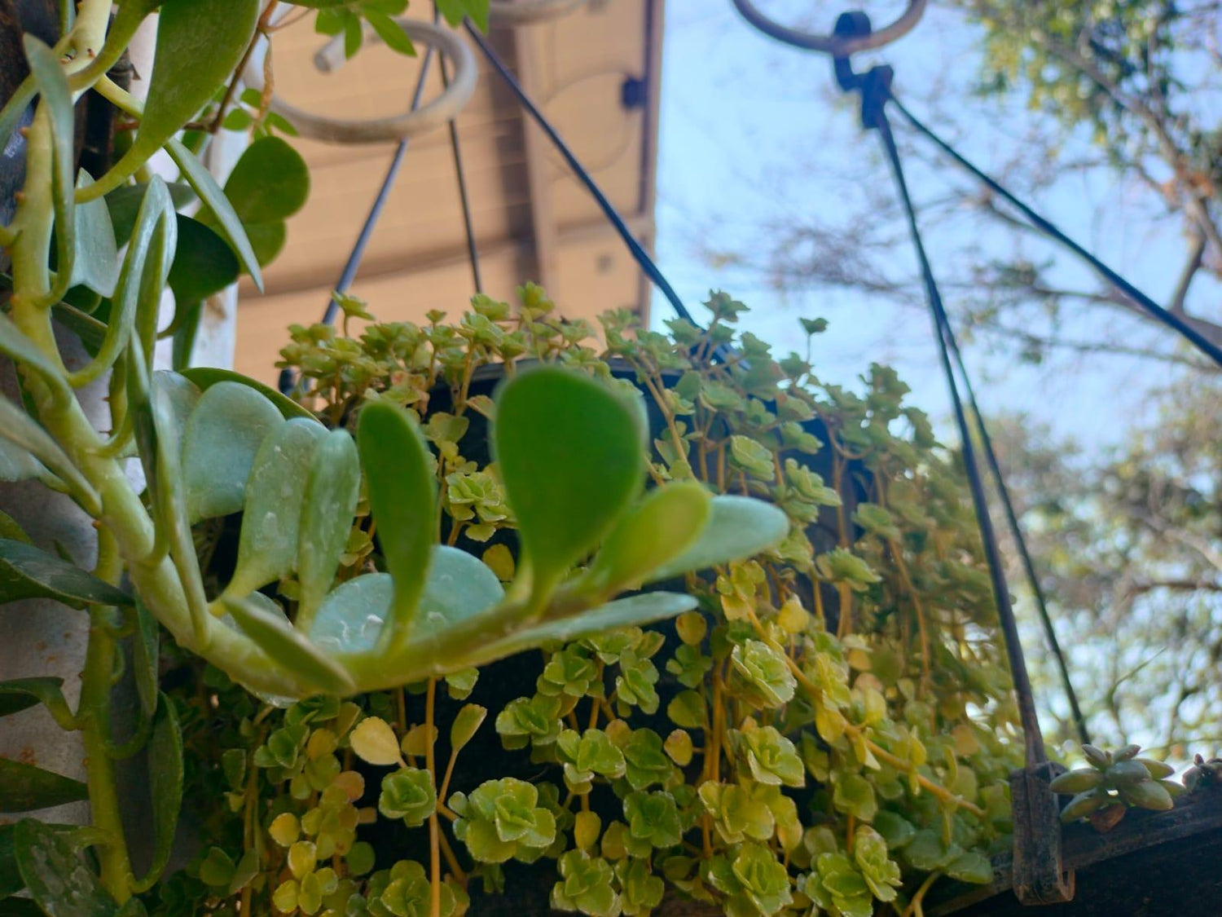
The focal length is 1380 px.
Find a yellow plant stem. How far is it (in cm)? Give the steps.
Position in the image: (860, 735)
Opposite edges: (748, 615), (982, 816)
Size in pixels = sqrt((982 - 748)^2 + (816 - 615)^2) = 308 px
Physical size: about 7.9 cm
Distance from the camera = focal length * physical size / size in pixels = 1380 * 7.9 / 308 = 35.4 cm
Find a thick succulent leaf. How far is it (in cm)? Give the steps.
Position in the image: (398, 506)
Opposite edges: (389, 403), (408, 638)
Size in pixels = sqrt((408 - 389)^2 + (638 - 403)^2) = 236 px
Physical size: about 3.7 cm
Distance from the camera = focal length * physical size / size in pixels = 1380 * 3.7 / 236 = 21.6 cm
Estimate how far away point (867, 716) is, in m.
0.357
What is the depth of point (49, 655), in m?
0.348
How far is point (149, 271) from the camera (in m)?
0.262
